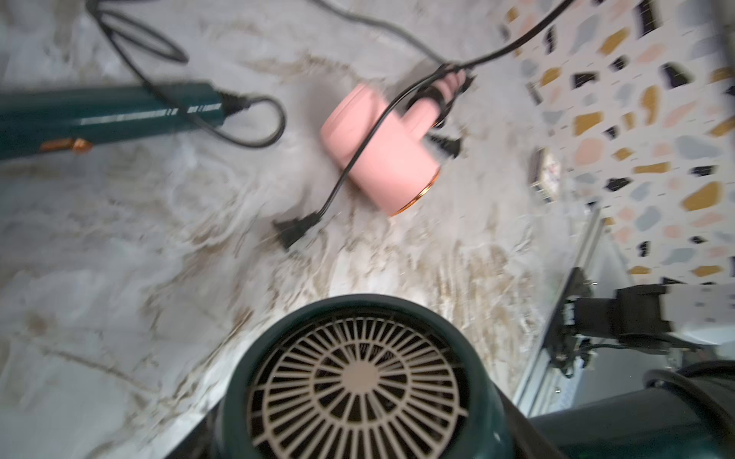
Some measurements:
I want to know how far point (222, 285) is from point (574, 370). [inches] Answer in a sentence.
Taking depth into account, point (222, 285) and point (574, 370) are 23.1in apart.
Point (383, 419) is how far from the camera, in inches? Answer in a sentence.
The camera is separated from point (383, 419) by 2.6in.
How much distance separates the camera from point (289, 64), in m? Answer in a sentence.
Along the camera's viewing axis, point (289, 64) is 0.283m out.
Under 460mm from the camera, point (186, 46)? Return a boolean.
true
